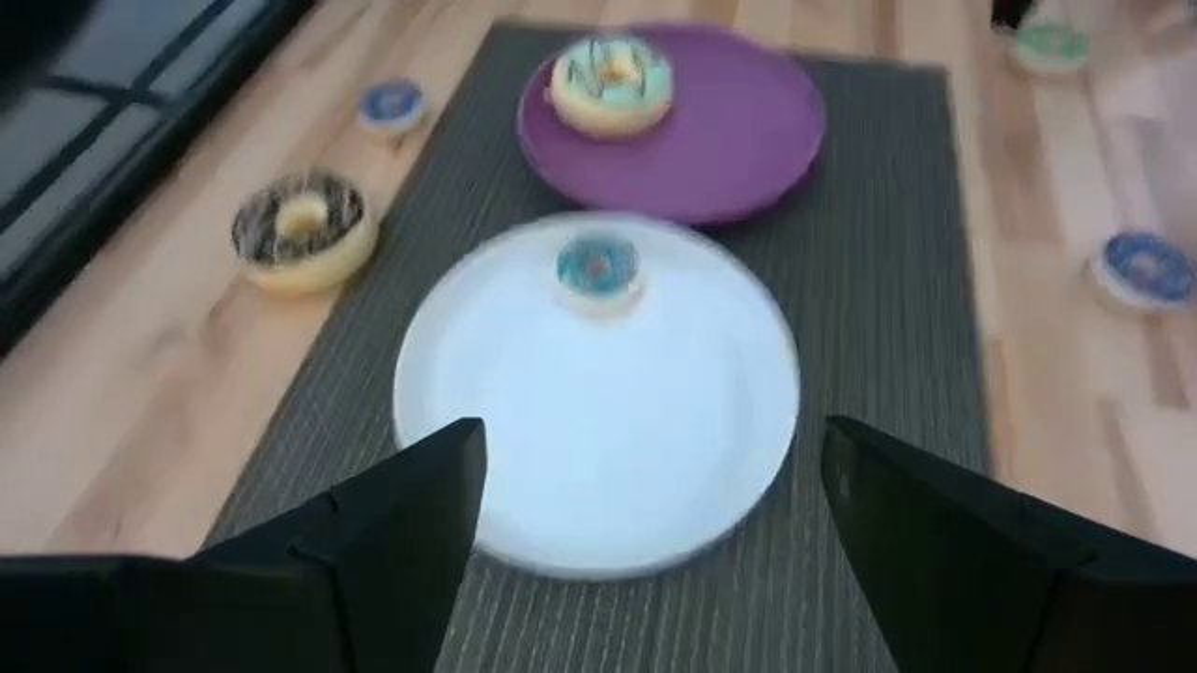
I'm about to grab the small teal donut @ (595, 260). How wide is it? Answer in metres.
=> 0.04
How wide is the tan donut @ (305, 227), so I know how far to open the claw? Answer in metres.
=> 0.07
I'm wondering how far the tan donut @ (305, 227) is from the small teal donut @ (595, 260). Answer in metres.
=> 0.17
